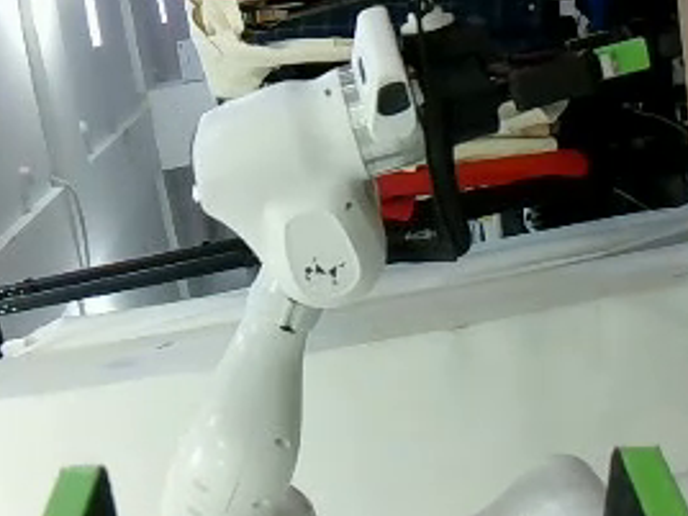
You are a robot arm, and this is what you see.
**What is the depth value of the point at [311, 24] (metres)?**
~1.746 metres

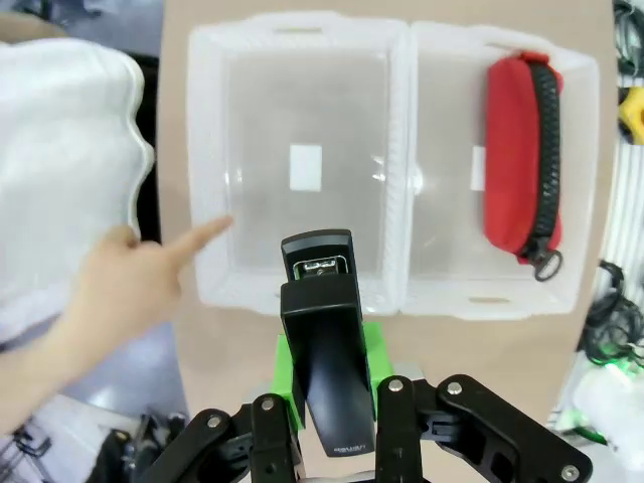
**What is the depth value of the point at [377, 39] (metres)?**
~0.329 metres

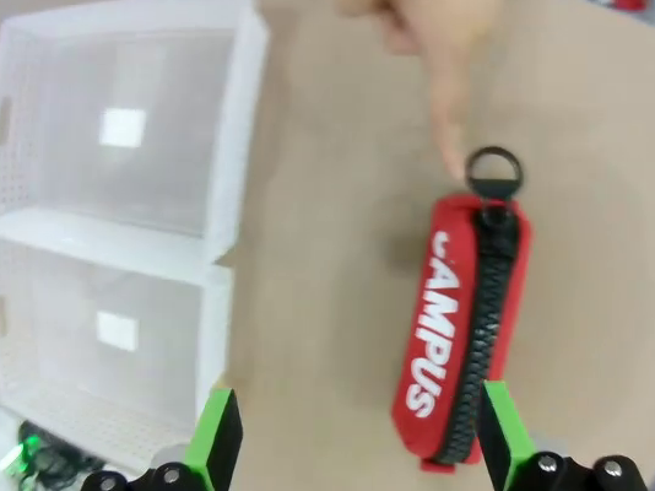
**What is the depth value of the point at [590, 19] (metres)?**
~0.297 metres

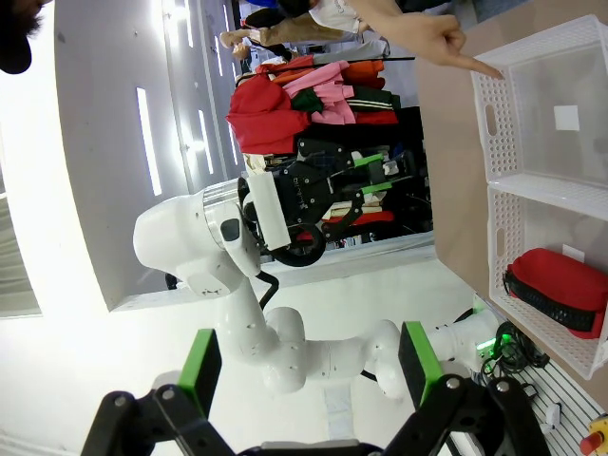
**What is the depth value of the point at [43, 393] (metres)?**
~2.092 metres

